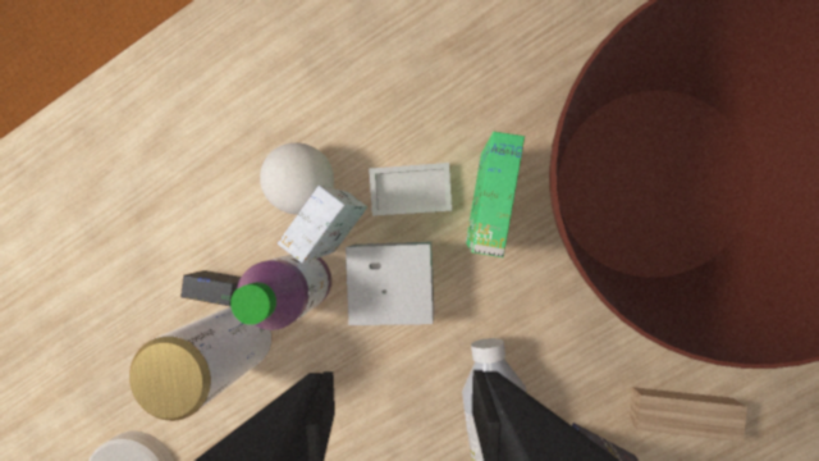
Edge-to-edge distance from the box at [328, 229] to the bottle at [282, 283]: 0.013 m
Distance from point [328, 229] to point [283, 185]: 0.065 m
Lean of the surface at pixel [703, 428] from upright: 90 degrees
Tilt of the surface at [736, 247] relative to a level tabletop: 72 degrees
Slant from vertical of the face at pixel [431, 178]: 90 degrees
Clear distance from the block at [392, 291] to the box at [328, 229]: 0.012 m
